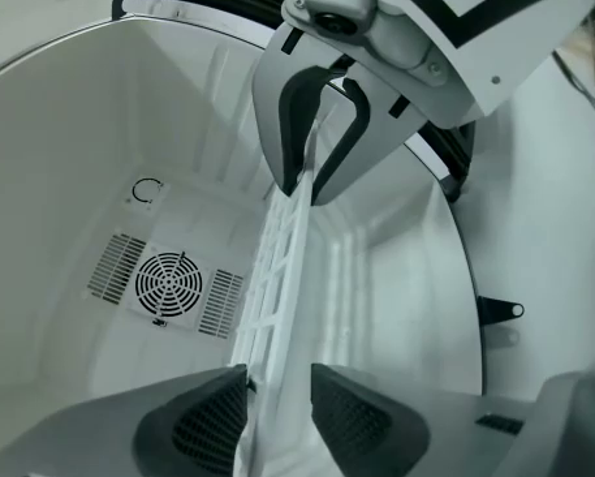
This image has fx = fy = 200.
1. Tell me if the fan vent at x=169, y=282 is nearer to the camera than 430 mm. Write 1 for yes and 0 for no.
1
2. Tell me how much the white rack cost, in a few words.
Can't tell from the photo.
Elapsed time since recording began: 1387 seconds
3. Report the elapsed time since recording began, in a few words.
1387 seconds.
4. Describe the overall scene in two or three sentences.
Two robotic grippers with dark finger pads are at work over a pale, smooth-walled compartment that looks like the inside of an appliance or cooler. A thin white rack with rectangular openings runs between them. A round grille flanked by slotted panels is set into the compartment's wall.
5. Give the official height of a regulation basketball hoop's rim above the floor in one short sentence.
A regulation basketball rim is 10 feet (about 3.05 metres) above the floor.
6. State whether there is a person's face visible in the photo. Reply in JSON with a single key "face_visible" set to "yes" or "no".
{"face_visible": "no"}
